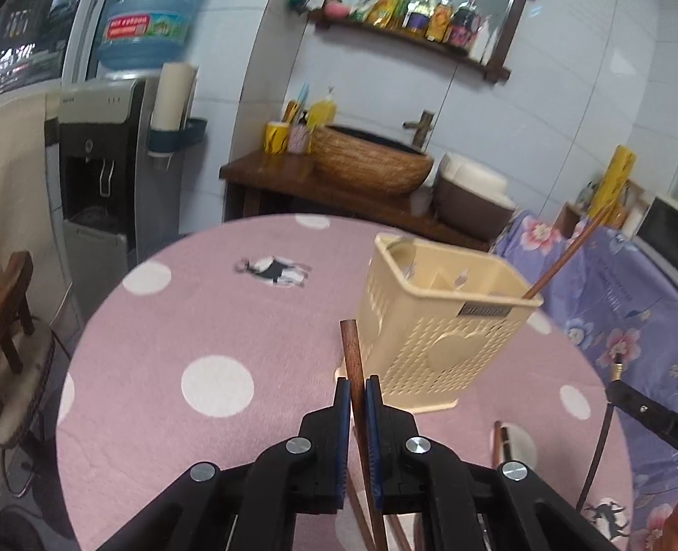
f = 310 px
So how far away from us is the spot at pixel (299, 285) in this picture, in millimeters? 418
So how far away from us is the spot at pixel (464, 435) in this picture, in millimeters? 270
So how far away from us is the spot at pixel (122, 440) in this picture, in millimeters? 182
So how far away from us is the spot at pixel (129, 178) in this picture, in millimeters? 616
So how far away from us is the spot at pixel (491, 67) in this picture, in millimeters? 853
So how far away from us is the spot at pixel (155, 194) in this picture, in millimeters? 756
